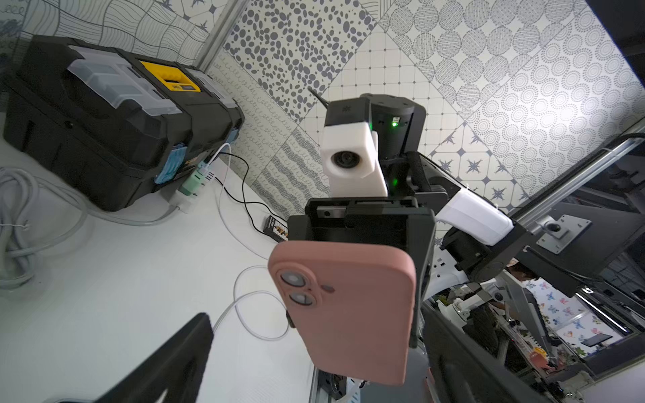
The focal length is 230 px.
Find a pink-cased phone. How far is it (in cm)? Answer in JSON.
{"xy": [346, 286], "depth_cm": 11.2}
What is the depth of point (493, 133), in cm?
65.9
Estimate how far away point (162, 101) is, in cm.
38.6
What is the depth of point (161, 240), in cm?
42.2
